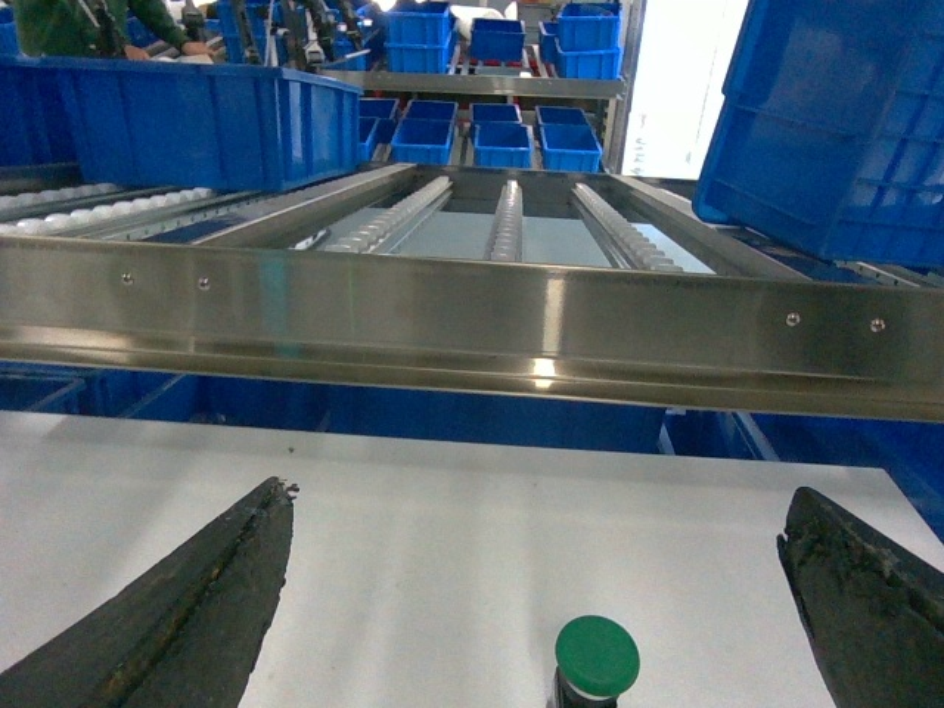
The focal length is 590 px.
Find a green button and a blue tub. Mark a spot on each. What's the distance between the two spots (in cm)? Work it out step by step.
Green button: at (598, 658), depth ≈ 26.6 cm
Blue tub: at (841, 120), depth ≈ 46.7 cm
Gap in the image plane ≈ 40.4 cm
Depth gap = 46.7 − 26.6 = 20.1 cm
Total distance = √(gap in the image plane² + depth gap²) = √(40.4² + 20.1²) = 45.1 cm
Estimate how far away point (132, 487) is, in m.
0.454
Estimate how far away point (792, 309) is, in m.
0.411
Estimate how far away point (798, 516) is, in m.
0.096
